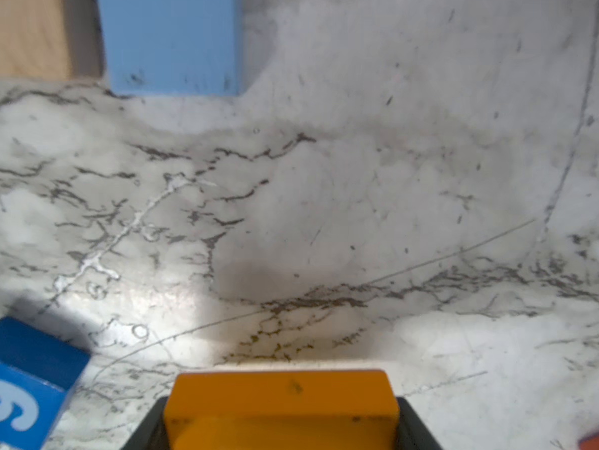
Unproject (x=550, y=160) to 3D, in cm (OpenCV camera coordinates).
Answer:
(7.2, -1.7, 10.0)

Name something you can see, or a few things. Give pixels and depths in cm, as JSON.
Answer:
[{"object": "orange slab", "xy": [282, 433], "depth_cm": 8.2}]

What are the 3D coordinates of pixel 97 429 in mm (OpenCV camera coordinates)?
(-76, 71, 122)

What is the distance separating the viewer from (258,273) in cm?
10.6

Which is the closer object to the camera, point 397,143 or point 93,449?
point 397,143

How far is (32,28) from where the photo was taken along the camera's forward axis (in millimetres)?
69

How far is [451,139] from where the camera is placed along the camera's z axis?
0.317ft

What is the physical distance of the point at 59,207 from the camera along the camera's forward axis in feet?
0.31

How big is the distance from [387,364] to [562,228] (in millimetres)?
69

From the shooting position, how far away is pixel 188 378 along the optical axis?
0.09 meters

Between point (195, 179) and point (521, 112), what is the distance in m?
0.09

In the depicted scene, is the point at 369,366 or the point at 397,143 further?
the point at 369,366

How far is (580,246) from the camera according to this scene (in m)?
0.11

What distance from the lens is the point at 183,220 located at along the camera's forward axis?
99 mm

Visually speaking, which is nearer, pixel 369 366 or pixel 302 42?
pixel 302 42

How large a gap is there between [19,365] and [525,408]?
174 mm

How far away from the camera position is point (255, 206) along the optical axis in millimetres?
99

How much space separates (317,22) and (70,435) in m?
0.16
